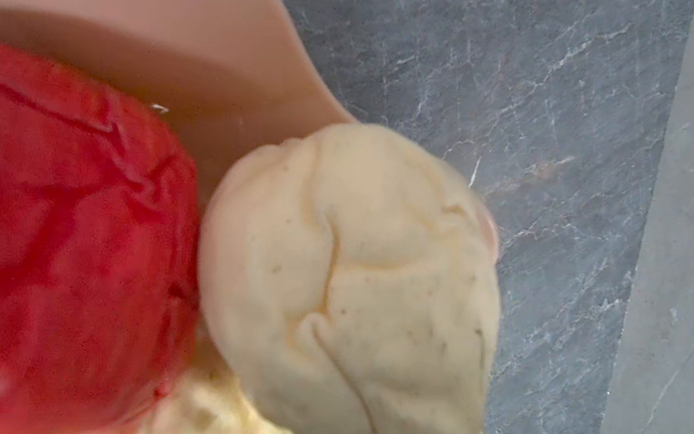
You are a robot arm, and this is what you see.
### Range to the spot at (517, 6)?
Approximately 18.7 cm

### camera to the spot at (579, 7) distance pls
Approximately 20.2 cm

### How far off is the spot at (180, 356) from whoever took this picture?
Approximately 8.7 cm

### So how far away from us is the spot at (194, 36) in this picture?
Approximately 8.8 cm

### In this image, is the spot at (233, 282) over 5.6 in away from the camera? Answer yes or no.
No

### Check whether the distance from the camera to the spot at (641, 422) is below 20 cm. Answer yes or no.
No

